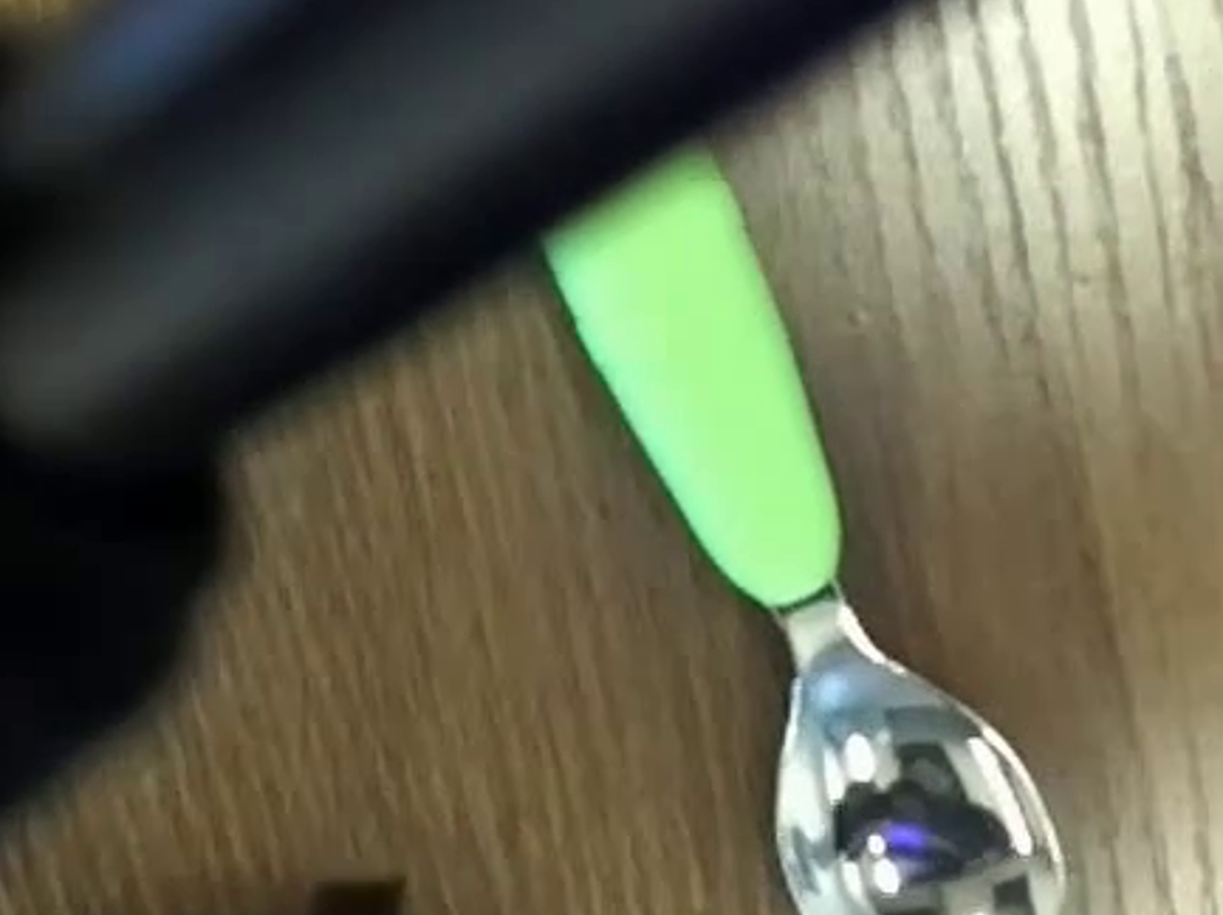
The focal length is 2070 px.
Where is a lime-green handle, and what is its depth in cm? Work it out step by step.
Location: (665, 286)
Edges: (630, 424), (793, 354)
Span in pixels = sqrt((793 - 630)^2 + (424 - 354)^2) = 177 px
True span: about 2.0 cm
Depth = focal length * true span / span in pixels = 2070 * 2.0 / 177 = 23.4 cm
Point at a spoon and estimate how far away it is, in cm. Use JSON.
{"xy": [916, 845], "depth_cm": 22.7}
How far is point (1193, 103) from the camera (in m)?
0.24
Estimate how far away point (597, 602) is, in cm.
24.5
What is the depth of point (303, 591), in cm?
24.5
